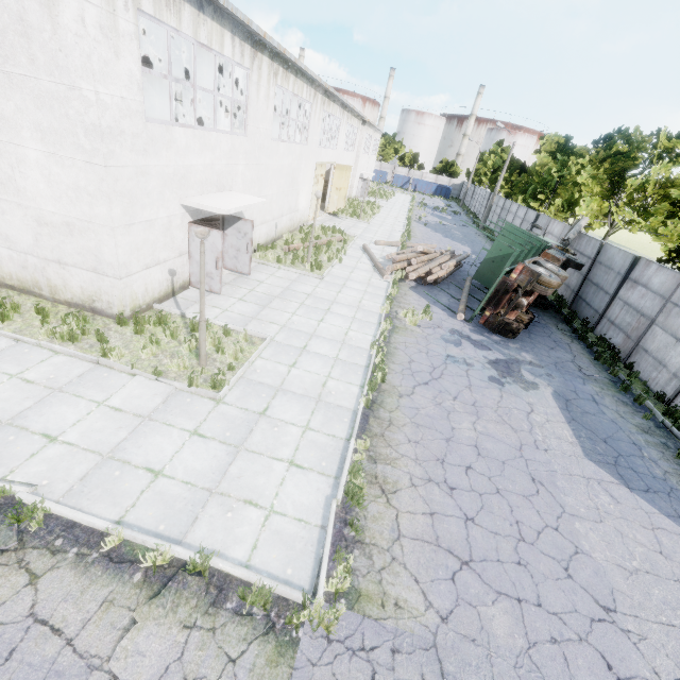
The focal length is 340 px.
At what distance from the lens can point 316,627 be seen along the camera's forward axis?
13.6 feet

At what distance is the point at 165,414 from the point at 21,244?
659 centimetres

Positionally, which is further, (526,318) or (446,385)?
(526,318)

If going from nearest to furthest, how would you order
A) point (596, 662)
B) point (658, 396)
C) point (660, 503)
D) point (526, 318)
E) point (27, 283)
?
point (596, 662) < point (660, 503) < point (27, 283) < point (658, 396) < point (526, 318)

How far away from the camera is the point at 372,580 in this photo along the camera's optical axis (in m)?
4.98

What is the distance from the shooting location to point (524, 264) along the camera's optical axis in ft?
41.2

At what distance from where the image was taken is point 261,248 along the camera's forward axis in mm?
16938

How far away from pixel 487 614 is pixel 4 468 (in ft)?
25.1

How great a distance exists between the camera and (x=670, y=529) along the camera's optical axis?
6.88 metres

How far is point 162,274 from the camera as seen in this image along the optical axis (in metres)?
10.4

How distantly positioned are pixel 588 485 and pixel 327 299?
9778mm

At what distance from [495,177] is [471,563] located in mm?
60703

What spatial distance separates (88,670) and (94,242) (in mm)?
8371

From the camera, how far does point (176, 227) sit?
10.5 meters

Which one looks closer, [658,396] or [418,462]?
[418,462]

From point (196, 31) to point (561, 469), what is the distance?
14323 mm

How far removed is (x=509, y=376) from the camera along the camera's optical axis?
36.1 ft

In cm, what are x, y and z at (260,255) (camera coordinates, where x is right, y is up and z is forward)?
(-375, 400, 1611)

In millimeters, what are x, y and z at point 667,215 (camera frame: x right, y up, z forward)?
(18423, 7017, 19109)

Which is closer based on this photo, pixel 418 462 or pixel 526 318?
pixel 418 462

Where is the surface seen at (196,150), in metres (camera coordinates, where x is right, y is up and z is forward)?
(-4.38, 5.77, 10.34)

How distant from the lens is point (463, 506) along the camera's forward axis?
6398 millimetres

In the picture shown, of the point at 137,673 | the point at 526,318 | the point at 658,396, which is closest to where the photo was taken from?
the point at 137,673
